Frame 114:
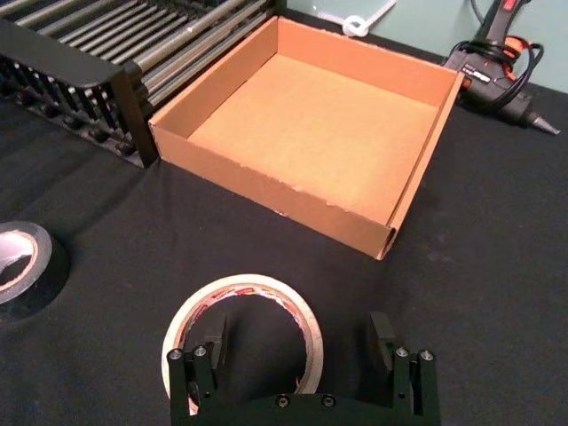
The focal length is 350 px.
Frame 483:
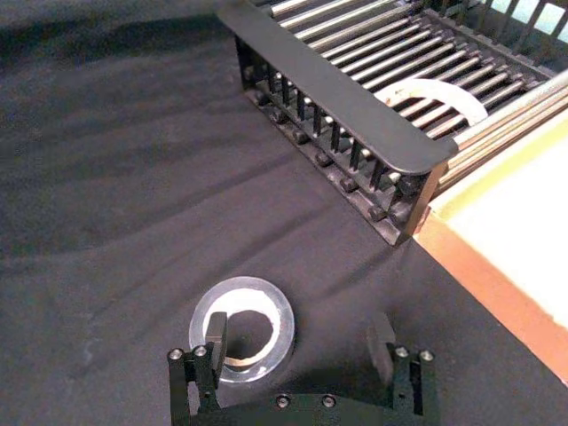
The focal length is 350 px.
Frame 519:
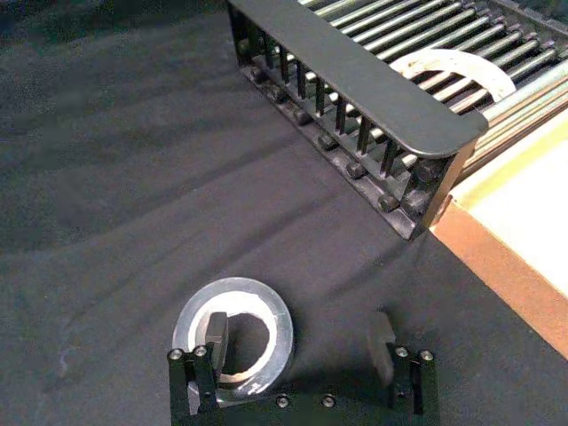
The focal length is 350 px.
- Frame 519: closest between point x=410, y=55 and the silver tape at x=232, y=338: the silver tape at x=232, y=338
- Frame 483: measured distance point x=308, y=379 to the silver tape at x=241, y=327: 0.050 metres
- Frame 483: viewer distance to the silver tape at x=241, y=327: 0.215 metres
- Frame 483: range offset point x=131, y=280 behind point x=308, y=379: 0.042 metres
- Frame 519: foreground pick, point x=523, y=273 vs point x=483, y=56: point x=523, y=273
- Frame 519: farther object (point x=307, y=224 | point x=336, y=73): point x=307, y=224
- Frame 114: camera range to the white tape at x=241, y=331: 0.213 metres
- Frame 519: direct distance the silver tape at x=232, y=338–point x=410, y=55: 0.246 metres
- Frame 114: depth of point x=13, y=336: 0.207 metres
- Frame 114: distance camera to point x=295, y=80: 0.365 metres
